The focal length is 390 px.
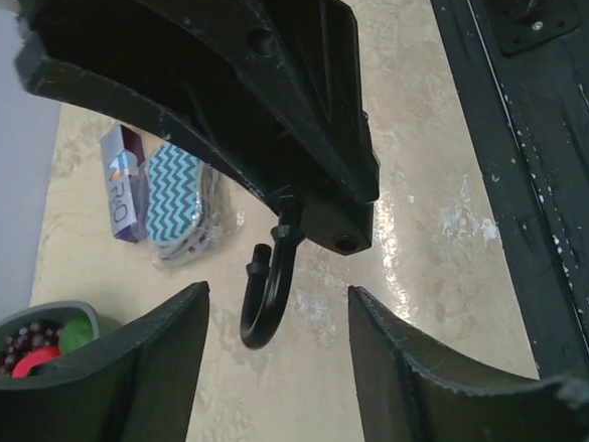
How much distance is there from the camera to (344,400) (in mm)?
376

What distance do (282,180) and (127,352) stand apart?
0.282 feet

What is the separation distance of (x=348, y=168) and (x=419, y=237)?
0.269m

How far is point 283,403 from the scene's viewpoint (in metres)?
0.402

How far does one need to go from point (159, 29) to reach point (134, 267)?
0.500 metres

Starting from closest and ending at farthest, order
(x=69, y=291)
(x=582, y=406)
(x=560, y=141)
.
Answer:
(x=582, y=406) < (x=560, y=141) < (x=69, y=291)

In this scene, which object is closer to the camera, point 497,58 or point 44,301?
point 497,58

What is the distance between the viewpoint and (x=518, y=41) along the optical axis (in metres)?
0.406

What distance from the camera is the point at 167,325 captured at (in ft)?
0.342

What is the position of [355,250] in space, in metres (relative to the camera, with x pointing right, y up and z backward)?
(0.028, -0.014, -0.181)

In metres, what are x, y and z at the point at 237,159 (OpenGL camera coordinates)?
(-0.022, 0.023, -0.150)

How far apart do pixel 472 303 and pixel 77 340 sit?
0.457m

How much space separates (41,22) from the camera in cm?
10.9

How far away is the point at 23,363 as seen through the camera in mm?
494

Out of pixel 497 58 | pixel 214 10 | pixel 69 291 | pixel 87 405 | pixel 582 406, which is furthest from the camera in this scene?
pixel 69 291

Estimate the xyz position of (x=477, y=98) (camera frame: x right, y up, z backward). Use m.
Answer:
(0.195, 0.130, -0.415)

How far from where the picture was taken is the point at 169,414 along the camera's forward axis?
10.4cm

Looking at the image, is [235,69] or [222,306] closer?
[235,69]

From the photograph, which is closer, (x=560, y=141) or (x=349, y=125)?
(x=349, y=125)

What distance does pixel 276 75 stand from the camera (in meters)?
0.122

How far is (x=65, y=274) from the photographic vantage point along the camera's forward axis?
0.627 meters

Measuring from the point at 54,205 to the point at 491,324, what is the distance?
713mm

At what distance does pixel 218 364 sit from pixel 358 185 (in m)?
0.364
